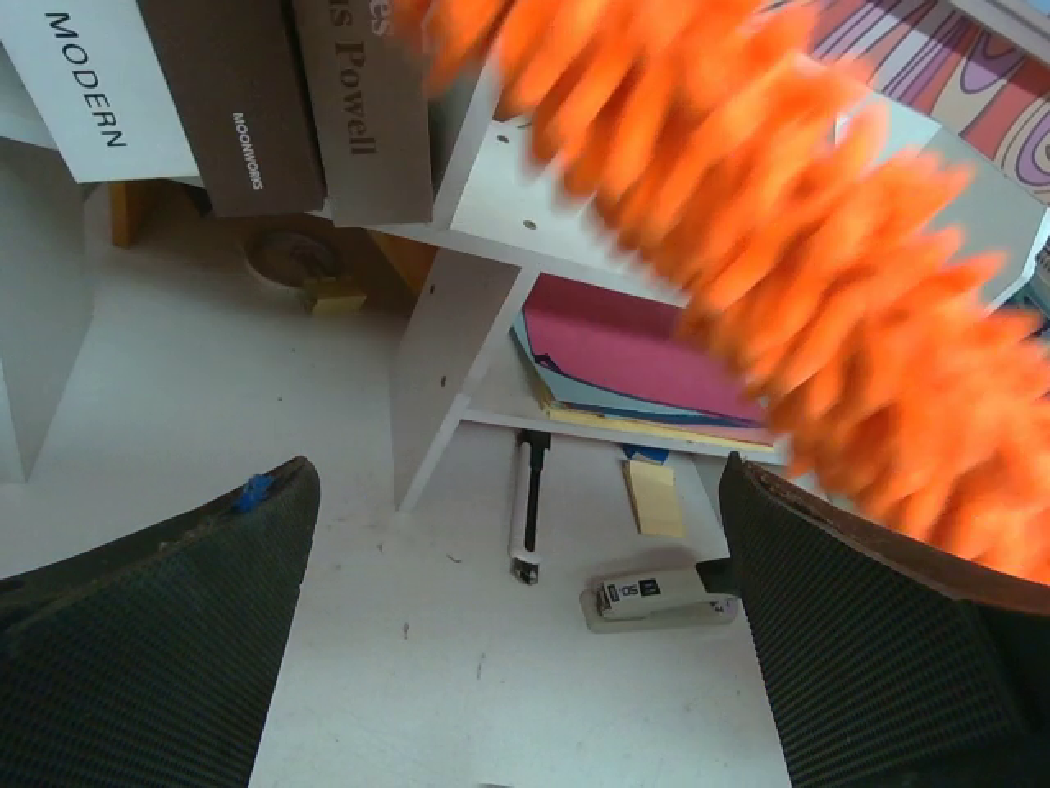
### Length of the yellow note located at (650, 483) (longest side)? Round it.
approx. 7 centimeters

### How far apart are the yellow note located at (650, 483) and the stapler located at (698, 595) in real space, point to point? Round it.
approx. 14 centimeters

### Which is closer to the camera if you compare the stapler located at (698, 595) and the yellow note located at (650, 483)?
the stapler

